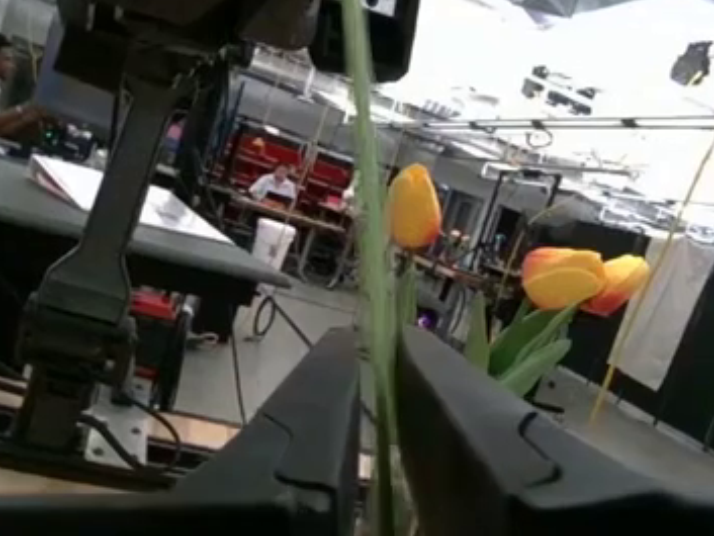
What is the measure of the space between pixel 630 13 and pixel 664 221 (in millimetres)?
1671

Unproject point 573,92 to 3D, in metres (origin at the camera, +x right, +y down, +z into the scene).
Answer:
(1.783, -1.463, 5.492)

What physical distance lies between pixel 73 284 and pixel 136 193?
3.42 inches

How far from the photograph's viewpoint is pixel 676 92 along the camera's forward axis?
5.361m

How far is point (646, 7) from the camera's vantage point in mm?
4895

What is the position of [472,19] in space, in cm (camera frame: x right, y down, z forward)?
(93.7, -204.4, 536.3)

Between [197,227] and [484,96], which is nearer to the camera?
[197,227]

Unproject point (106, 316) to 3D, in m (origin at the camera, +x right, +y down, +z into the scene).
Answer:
(-0.198, 0.038, 0.504)

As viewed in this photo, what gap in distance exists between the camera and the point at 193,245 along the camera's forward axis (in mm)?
994

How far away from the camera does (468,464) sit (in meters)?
0.073

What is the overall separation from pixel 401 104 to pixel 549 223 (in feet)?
5.087

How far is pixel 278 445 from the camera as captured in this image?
0.216 feet

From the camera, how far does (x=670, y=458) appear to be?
4.916 m

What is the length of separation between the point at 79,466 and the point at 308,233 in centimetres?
535.0

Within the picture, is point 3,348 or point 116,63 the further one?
point 3,348

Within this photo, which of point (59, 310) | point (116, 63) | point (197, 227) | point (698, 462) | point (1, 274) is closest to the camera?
point (116, 63)

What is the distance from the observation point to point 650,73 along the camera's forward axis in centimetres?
541.4

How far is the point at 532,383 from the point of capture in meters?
0.404

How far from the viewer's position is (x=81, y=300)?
49.9cm

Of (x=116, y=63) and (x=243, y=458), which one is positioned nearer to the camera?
(x=243, y=458)

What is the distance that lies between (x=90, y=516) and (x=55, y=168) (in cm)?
124.8

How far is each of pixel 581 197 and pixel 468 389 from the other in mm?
5788

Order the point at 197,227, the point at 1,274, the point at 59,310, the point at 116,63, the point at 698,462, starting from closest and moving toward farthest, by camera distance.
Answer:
1. the point at 116,63
2. the point at 59,310
3. the point at 1,274
4. the point at 197,227
5. the point at 698,462
